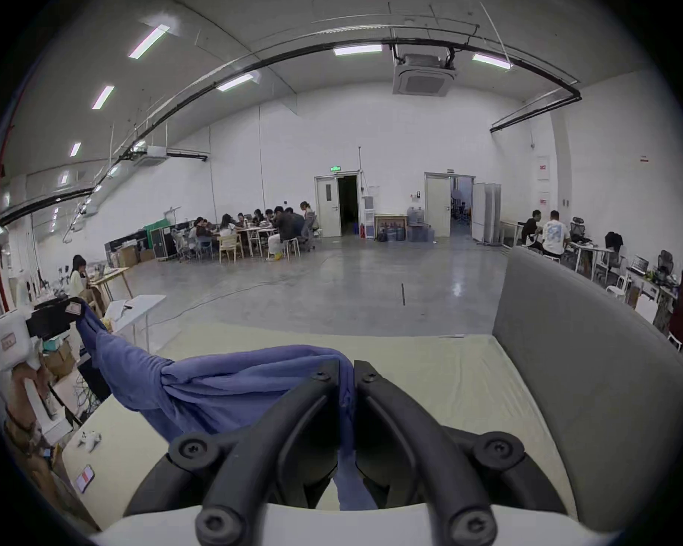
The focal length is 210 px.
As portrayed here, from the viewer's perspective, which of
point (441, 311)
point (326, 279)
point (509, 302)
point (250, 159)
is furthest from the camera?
point (250, 159)

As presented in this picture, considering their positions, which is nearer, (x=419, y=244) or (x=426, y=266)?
(x=426, y=266)

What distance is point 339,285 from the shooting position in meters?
3.16

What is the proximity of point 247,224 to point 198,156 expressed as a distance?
4.42 metres

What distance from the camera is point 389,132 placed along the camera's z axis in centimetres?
568.7

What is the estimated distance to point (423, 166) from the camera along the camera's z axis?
5879mm

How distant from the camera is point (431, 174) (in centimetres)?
588.6

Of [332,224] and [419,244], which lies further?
[332,224]

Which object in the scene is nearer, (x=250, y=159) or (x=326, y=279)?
(x=326, y=279)

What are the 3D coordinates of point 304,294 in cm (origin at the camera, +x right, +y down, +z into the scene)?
(-51.6, 30.2, 291.2)

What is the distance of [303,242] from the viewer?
5.42 m

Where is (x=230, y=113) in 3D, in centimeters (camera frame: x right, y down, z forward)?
(-426.6, -615.9, 588.5)

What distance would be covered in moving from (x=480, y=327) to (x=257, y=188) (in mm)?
7747

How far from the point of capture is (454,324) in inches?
75.85

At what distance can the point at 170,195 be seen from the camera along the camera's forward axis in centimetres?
752.8

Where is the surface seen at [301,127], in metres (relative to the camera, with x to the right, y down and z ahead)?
(-1.371, -4.928, 6.035)

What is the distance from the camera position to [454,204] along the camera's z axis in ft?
21.42

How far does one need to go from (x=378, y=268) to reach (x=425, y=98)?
6089mm

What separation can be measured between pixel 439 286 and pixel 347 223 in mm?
5141

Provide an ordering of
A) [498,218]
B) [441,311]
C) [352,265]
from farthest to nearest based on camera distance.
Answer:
1. [498,218]
2. [352,265]
3. [441,311]

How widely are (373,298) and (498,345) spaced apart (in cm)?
186.3

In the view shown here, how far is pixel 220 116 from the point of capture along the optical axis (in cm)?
586.4

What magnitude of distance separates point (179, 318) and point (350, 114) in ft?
23.39
